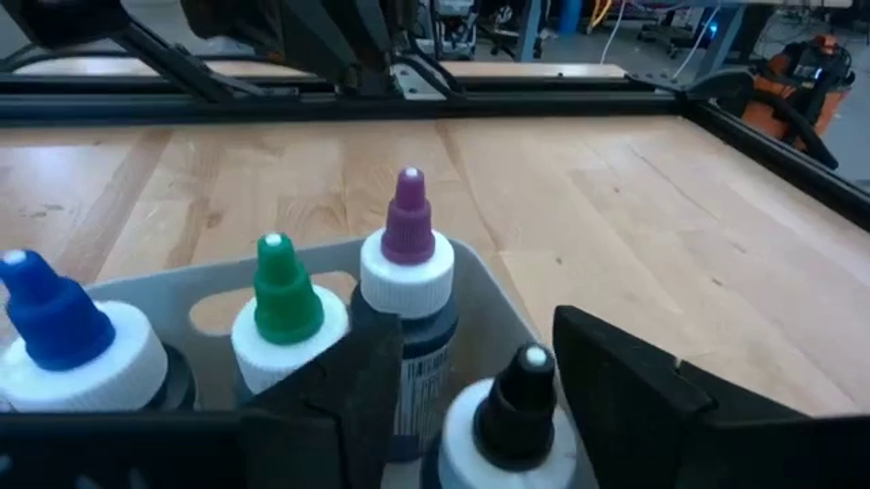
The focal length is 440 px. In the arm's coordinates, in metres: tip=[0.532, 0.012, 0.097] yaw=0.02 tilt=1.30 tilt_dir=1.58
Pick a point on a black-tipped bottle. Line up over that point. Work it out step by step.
Black-tipped bottle: pixel (524, 395)
Where the gripper would land: below the picture
Gap right in the picture ~ 0.004 m
Gap up in the picture ~ -0.029 m, ignoring height (the point only appears above the landing spot because of the viewpoint)
Picture right, in the arm's axes = (cos(yaw), sin(yaw)) = (cos(0.02), sin(0.02)) = (1.000, 0.020)
Picture up, in the arm's axes = (-sin(yaw), cos(yaw)) = (-0.020, 1.000)
Move = gap right * picture right + gap up * picture up = 0.004 * (1.000, 0.020) + (-0.029) * (-0.020, 1.000) = (0.005, -0.029) m
Goal = tip + move = (0.532, 0.012) + (0.005, -0.029) = (0.537, -0.017) m
Distance to move = sqrt(0.005**2 + (-0.029)**2) = 0.029 m
Lined up to begin with (within 0.02 m)? 0.029 >= 0.02, so no
